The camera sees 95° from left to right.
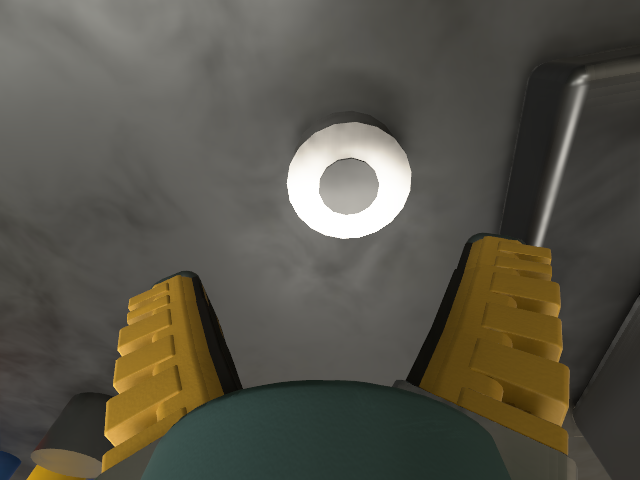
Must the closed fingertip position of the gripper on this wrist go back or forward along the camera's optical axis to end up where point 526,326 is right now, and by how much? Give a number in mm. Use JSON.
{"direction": "back", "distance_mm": 51}

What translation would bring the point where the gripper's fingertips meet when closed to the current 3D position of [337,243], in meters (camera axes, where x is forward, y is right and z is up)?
(0.110, 0.009, 0.017)

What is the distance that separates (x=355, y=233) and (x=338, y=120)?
2.63 inches

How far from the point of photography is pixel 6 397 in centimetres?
37.0

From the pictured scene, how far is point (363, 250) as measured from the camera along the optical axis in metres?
0.230

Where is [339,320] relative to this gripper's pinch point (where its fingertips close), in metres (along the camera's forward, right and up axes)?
(0.158, 0.014, -0.056)

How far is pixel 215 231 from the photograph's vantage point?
22.4 centimetres

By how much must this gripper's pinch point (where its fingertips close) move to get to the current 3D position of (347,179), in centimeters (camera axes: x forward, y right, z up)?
(4.5, 1.1, 5.3)

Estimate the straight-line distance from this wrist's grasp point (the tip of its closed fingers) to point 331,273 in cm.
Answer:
12.7

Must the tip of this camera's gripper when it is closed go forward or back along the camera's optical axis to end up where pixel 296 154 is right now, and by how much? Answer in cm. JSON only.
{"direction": "forward", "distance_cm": 4.0}

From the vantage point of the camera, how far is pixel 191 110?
17.6cm

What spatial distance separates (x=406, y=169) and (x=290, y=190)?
0.065 m

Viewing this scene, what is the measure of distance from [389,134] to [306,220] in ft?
0.221

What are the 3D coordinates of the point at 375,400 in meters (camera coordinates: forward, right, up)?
(0.041, 0.008, -0.022)

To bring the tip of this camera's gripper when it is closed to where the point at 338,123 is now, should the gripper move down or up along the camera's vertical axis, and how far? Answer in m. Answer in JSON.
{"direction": "up", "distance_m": 0.079}

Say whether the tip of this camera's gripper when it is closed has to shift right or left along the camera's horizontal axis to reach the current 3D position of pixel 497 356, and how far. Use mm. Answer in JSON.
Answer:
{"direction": "right", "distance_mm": 32}

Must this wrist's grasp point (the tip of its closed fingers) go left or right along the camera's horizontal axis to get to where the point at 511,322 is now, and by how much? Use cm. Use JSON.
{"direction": "right", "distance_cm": 3.9}

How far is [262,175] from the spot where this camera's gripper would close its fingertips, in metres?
0.111

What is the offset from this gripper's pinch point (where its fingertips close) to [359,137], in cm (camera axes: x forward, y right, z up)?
(3.5, 1.6, 7.3)

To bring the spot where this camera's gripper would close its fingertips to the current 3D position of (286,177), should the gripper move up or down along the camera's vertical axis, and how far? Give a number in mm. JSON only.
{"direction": "up", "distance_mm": 62}
